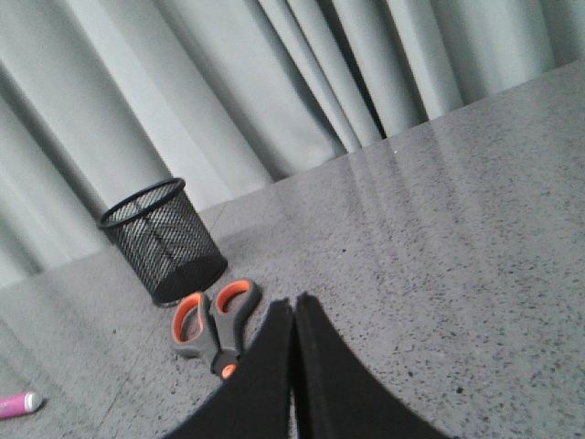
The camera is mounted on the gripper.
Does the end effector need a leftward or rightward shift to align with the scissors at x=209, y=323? Left.
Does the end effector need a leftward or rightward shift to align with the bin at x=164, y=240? Left.
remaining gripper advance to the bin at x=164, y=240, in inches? About 10.9 in.
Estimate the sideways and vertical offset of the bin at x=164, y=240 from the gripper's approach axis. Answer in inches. Left by 4.6 in and down by 3.9 in.
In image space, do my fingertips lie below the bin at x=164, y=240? Yes.
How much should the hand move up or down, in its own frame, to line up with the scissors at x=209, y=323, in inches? Down by 5.2 in.
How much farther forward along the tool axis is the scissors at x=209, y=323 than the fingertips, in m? About 0.195 m.
